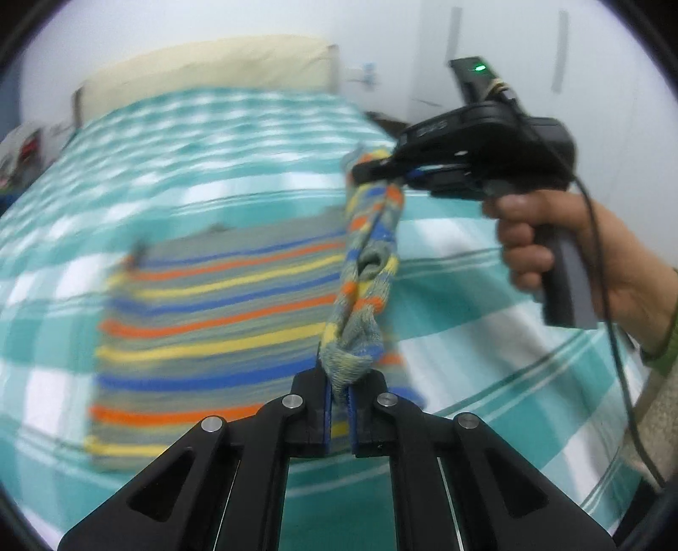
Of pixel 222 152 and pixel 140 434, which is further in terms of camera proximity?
pixel 222 152

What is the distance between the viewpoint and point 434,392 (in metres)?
0.188

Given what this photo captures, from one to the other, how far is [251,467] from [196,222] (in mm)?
340

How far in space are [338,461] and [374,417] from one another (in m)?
0.097

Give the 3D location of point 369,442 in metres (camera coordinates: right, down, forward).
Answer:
(0.011, 0.051, 0.071)

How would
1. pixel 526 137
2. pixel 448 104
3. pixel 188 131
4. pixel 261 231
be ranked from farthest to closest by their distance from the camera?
pixel 448 104, pixel 188 131, pixel 261 231, pixel 526 137

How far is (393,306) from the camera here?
0.251 metres

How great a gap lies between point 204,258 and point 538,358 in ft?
1.300

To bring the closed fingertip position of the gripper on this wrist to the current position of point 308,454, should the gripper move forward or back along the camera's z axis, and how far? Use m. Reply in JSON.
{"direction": "back", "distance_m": 0.057}

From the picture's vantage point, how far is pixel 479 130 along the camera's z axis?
0.130m

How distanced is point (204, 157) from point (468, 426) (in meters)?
0.709

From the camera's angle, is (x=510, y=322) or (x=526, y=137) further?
(x=510, y=322)

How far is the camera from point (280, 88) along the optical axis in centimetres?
111.8

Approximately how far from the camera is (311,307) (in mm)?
240

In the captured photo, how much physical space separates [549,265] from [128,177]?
0.790 metres

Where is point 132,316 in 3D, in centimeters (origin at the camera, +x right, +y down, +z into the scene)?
(-20.1, 3.5, 20.2)

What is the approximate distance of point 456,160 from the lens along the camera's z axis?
169 millimetres

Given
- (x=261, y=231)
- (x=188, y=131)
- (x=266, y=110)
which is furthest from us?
(x=266, y=110)

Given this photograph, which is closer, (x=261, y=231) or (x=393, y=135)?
(x=261, y=231)

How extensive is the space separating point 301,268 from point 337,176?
0.257m

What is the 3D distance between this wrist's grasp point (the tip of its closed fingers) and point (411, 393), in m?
0.098

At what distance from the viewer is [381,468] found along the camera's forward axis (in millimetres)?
142

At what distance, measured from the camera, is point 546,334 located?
242 mm

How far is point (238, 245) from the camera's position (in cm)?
29.4

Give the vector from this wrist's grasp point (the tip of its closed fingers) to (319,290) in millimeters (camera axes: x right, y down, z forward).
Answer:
(-15, -26, 125)

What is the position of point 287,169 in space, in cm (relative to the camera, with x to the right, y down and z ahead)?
(-9.0, -21.5, 46.7)

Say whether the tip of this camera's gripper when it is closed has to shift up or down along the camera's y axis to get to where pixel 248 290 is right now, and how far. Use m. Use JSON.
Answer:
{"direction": "up", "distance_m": 0.025}
